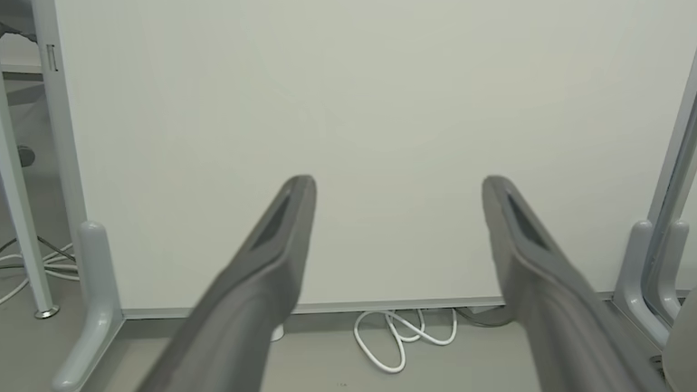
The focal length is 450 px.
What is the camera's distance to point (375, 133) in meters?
0.692

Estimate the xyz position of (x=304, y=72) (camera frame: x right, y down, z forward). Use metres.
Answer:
(-0.063, -0.181, 0.651)

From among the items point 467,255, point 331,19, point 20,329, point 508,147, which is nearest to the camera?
point 331,19

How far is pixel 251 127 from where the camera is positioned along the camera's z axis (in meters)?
0.686

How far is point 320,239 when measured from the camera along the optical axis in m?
0.771

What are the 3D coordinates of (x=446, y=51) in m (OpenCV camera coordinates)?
(0.148, -0.218, 0.638)

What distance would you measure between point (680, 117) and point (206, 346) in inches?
34.39

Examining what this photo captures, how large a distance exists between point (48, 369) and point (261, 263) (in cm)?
90.8

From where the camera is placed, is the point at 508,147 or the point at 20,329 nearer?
the point at 508,147

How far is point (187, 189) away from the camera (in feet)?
2.393

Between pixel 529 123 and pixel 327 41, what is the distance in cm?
35.0

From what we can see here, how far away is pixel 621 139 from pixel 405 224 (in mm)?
405

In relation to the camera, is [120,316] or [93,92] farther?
[120,316]

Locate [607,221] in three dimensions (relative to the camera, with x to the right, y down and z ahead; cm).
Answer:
(48.5, 5.0, 77.4)

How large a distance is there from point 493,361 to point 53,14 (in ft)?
2.859

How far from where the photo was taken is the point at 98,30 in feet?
2.053

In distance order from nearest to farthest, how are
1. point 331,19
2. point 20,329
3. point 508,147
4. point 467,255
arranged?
1. point 331,19
2. point 508,147
3. point 467,255
4. point 20,329

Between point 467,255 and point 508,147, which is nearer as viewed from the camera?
point 508,147

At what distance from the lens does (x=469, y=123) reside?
68.7cm

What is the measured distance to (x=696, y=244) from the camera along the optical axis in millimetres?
807

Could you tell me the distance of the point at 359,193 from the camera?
737 millimetres

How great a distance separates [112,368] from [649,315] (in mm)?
966

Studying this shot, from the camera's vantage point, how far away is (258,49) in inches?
25.05
